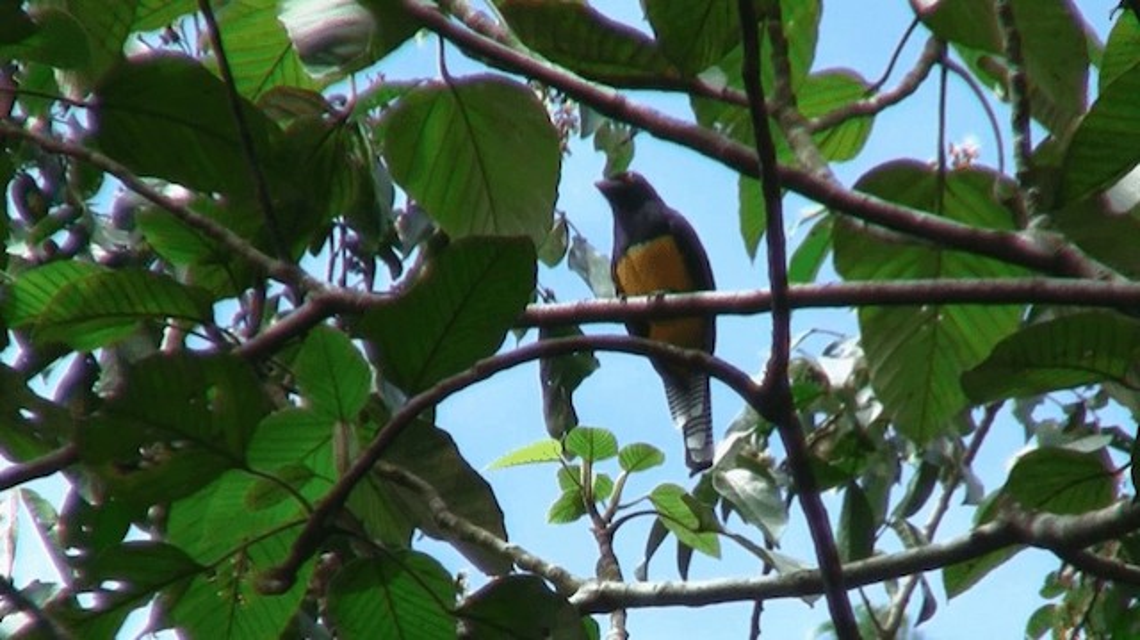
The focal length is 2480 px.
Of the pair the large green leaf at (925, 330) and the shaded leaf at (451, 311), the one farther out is the large green leaf.
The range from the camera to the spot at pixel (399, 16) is 6 feet.
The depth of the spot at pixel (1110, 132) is 6 feet.
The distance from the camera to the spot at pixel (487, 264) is 5 feet.
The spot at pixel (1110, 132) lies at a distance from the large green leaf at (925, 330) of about 1 foot.
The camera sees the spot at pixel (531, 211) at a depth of 6 feet.
